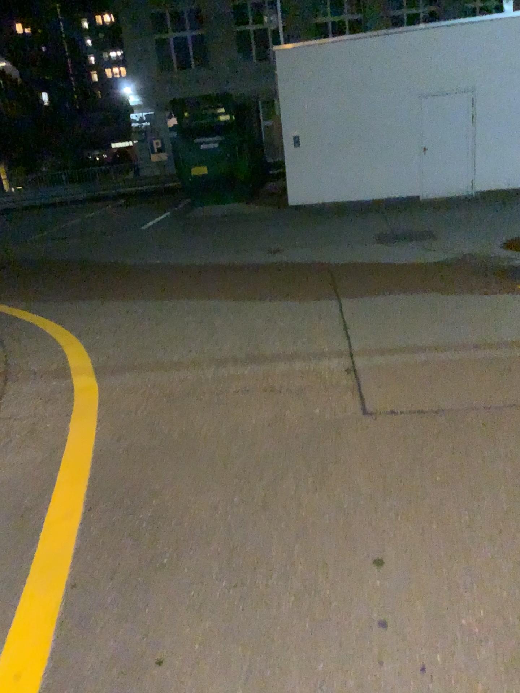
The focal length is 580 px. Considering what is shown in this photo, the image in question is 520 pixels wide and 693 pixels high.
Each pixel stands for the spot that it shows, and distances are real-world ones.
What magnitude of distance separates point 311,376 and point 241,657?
6.90 feet

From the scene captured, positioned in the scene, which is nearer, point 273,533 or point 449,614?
point 449,614

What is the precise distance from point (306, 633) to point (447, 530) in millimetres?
674

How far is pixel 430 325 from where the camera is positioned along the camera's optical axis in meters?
4.41

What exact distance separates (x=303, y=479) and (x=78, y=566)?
98 centimetres

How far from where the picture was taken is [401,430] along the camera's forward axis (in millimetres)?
2854

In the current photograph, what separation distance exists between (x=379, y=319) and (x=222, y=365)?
1.45 metres

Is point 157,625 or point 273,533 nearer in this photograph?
point 157,625

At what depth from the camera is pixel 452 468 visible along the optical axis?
2475 mm

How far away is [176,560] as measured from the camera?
2.13m

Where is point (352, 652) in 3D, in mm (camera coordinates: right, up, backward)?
(271, -912, -1677)

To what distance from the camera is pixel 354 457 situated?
265cm

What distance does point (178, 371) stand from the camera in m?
4.02

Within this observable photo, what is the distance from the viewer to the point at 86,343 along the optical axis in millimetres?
4840

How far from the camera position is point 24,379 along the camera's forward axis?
4254mm

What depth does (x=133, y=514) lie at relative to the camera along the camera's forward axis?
243 cm

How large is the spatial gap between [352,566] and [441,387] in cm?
155

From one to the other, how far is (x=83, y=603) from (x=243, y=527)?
633mm

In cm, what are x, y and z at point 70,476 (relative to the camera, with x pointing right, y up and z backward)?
(-91, -67, -280)

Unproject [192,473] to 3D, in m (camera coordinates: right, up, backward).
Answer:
(-0.31, -0.63, -2.68)

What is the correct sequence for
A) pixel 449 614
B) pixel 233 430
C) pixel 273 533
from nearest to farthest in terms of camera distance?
pixel 449 614, pixel 273 533, pixel 233 430

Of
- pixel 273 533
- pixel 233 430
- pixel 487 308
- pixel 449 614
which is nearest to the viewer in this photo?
pixel 449 614

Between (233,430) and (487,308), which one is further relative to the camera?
(487,308)
